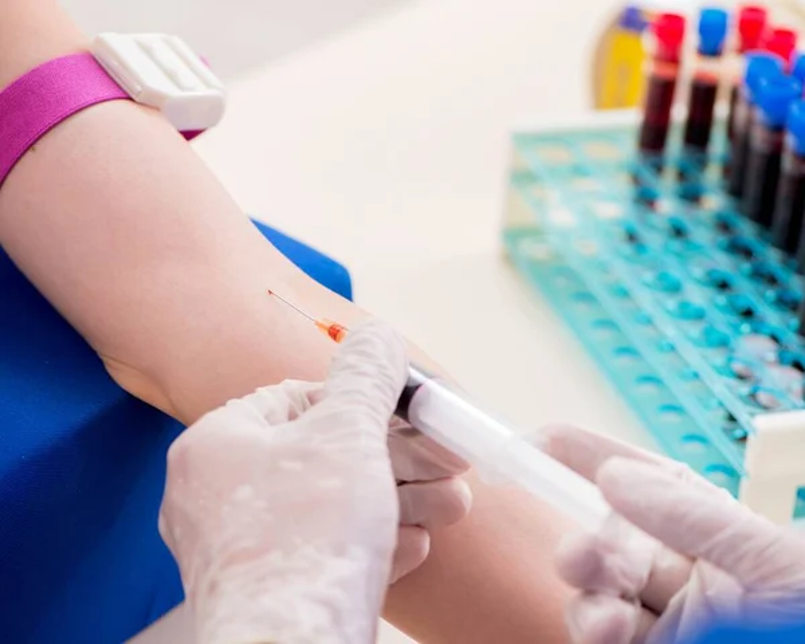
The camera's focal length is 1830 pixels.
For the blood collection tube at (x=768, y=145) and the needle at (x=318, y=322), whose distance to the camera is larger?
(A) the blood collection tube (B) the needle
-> (A)
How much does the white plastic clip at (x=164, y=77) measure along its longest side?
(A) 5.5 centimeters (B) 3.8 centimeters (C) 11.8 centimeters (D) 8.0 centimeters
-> (A)
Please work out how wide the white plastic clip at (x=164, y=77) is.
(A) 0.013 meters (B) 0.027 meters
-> (B)
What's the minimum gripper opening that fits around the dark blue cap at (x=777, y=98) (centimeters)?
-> 1.6 centimeters
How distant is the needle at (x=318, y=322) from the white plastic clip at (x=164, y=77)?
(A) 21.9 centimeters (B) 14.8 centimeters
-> (B)
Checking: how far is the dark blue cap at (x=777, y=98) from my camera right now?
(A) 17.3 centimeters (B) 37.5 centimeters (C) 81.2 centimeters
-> (C)
